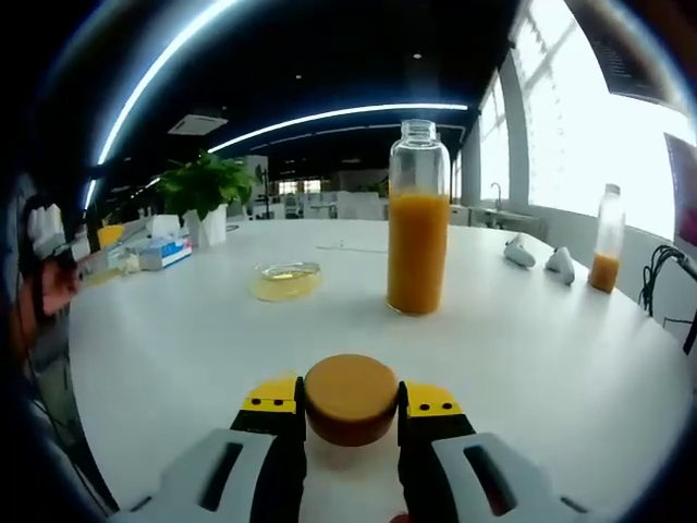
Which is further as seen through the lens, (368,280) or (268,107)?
(268,107)

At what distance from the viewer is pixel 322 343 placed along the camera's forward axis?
7.87 inches

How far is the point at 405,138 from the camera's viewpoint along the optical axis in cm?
21.5

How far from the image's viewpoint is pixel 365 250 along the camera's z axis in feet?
1.759

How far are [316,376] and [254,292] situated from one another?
24.8 cm

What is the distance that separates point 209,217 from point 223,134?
4871 millimetres

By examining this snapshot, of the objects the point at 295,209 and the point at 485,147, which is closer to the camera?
the point at 485,147

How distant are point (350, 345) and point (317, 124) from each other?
536.6 cm

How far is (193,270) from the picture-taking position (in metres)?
0.403

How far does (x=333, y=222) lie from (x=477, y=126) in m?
4.137

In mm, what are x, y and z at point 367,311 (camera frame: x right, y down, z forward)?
(10, 48, 259)

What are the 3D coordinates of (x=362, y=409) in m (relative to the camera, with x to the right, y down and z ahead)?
(0.001, 0.058, 0.083)

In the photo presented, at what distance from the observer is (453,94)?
8.980ft

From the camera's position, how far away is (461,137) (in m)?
4.569

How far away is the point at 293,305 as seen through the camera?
0.892 feet

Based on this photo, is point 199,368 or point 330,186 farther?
point 330,186

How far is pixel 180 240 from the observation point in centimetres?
47.9
